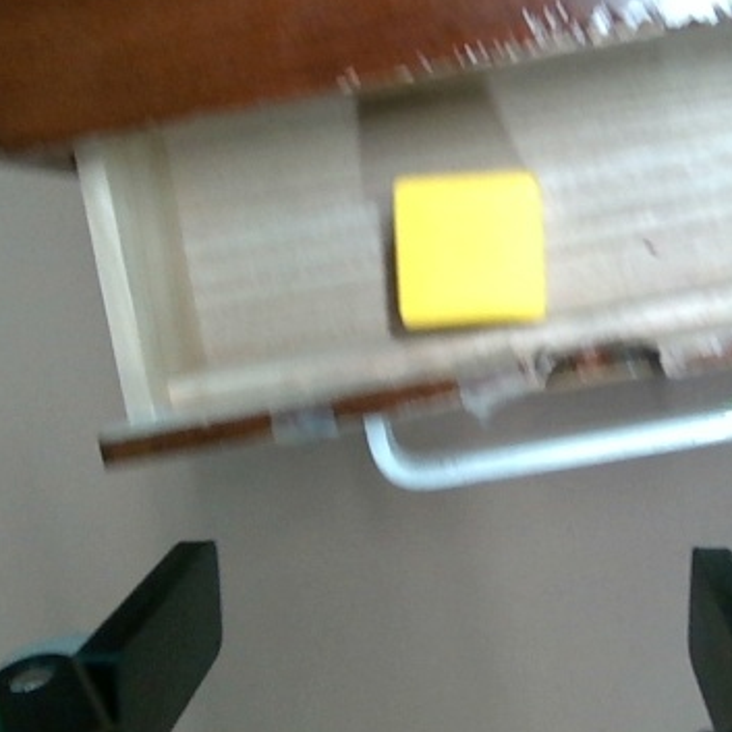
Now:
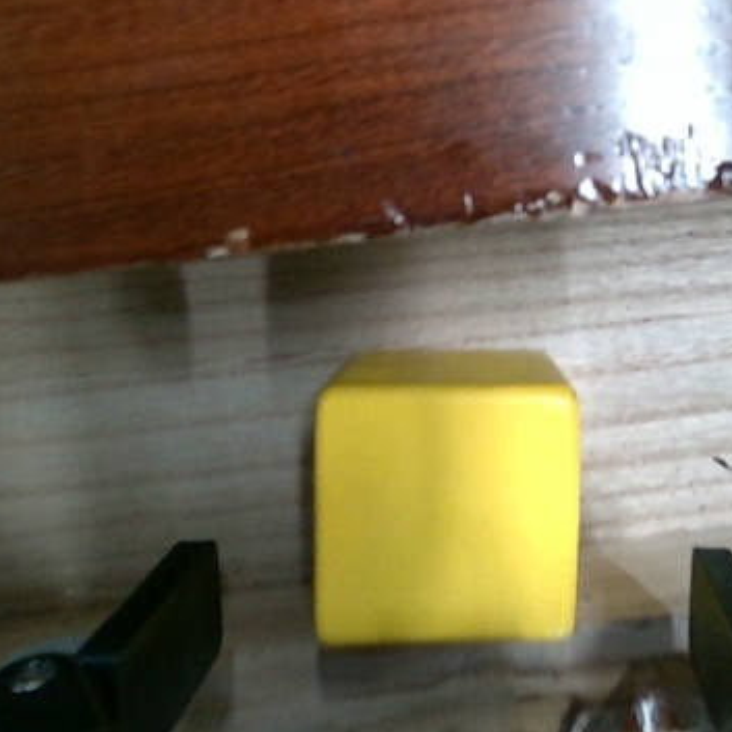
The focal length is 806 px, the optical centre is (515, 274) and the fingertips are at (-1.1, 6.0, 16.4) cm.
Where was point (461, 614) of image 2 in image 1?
[478, 301]
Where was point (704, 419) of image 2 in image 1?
[636, 221]
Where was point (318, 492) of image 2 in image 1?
[397, 243]
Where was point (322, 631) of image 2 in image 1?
[404, 318]
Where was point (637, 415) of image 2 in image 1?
[593, 219]
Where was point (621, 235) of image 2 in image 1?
[572, 98]
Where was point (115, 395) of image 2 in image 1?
[275, 224]
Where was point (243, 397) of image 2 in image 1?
[348, 219]
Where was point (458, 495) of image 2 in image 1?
[473, 234]
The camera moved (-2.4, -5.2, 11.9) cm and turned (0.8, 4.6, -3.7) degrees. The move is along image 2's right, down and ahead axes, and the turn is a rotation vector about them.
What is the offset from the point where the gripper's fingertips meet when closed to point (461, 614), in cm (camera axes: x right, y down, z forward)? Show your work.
Same point in image 1: (478, 301)
Lens distortion: small
Corrected for the turn = (478, 301) rotated by (-0.8, -4.6, 3.7) degrees = (411, 308)
Disparity in y = 308 - 614 = -306 px
Pixels from centre = 308 - 274 = 34 px
Depth = (focal length * move down - pixels from centre * move ahead) / disparity = (806 * (-5.2) - 34 * 11.9) / (-306) = (-4191.2 - 404.6) / (-306) = -4595.8 / (-306) = 15.0 cm
Right of the camera = (x - centre x) * depth / focal length = (461 - 515) * 15.0 / 806 = -1.0 cm
Down from the camera = (y - centre y) * depth / focal length = (614 - 274) * 15.0 / 806 = 6.3 cm
From the fingertips = (right, down, depth) - fingertips = (-1.0, 6.3, 15.0) - (-1.1, 6.0, 16.4) = (0.1, 0.3, -1.4) cm
Between the fingers? yes
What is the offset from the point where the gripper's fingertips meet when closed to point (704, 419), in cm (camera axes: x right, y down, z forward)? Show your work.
Same point in image 1: (636, 221)
Lens distortion: small
Corrected for the turn = (636, 221) rotated by (-0.8, -4.6, 3.7) degrees = (573, 238)
Disparity in y = 238 - 419 = -181 px
Pixels from centre = 238 - 274 = -36 px
Depth = (focal length * move down - pixels from centre * move ahead) / disparity = (806 * (-5.2) - (-36) * 11.9) / (-181) = (-4191.2 - (-428.4)) / (-181) = -3762.8 / (-181) = 20.8 cm
Right of the camera = (x - centre x) * depth / focal length = (704 - 515) * 20.8 / 806 = 4.9 cm
Down from the camera = (y - centre y) * depth / focal length = (419 - 274) * 20.8 / 806 = 3.7 cm
From the fingertips = (right, down, depth) - fingertips = (4.9, 3.7, 20.8) - (-1.1, 6.0, 16.4) = (6.0, -2.3, 4.4) cm
Between the fingers? no
